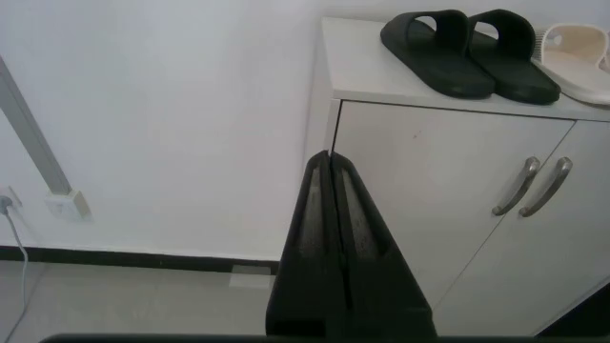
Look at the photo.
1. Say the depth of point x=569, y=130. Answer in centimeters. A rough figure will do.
30cm
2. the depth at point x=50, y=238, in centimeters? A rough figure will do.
77cm
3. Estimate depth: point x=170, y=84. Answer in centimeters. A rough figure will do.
53cm
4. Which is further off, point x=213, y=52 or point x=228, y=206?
point x=228, y=206
